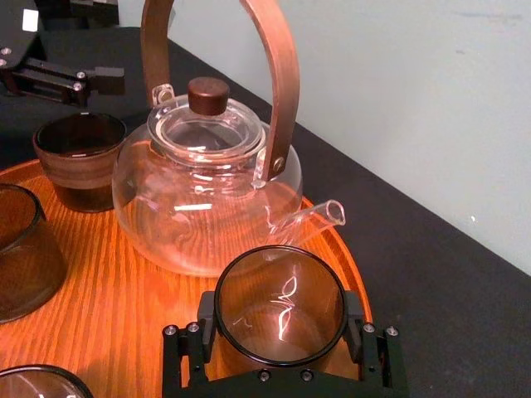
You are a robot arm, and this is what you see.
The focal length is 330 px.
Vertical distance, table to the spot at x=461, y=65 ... 13.5 centimetres.
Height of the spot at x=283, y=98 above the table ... 14.1 centimetres.
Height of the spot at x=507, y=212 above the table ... 3.7 centimetres.
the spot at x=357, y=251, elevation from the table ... 0.0 centimetres.
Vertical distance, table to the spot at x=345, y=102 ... 5.5 centimetres.
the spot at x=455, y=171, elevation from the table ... 4.7 centimetres.
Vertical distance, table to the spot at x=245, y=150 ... 9.5 centimetres.
